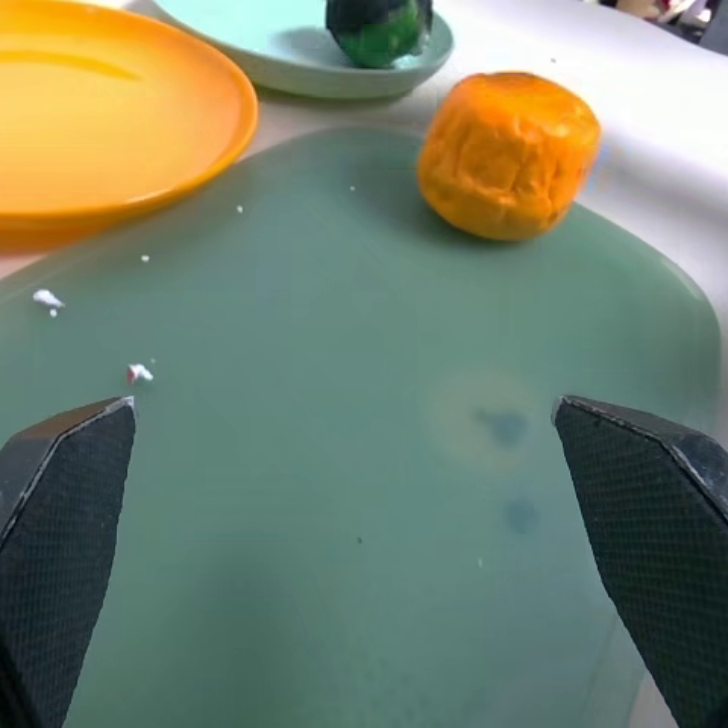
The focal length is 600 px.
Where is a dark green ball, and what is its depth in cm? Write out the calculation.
Pixel: (379, 29)
Edges: (331, 34), (422, 34)
Size in the image = 422 − 331 = 91 px
Real size ≈ 5.2 cm
Depth = focal length × real size ÷ size in the image = 600 × 5.2 ÷ 91 = 34.3 cm
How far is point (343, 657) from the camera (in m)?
0.14
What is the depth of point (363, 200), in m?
0.27
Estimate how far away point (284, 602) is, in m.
0.14
